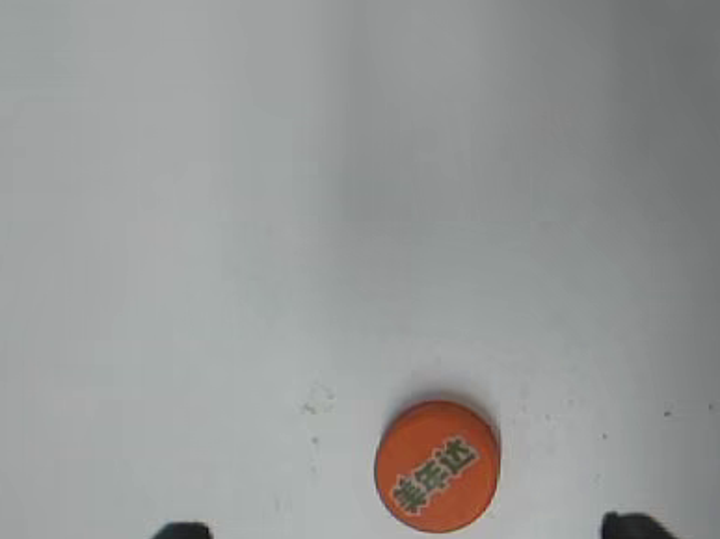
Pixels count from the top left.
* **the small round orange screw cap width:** 26 millimetres.
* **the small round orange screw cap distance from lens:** 192 millimetres.
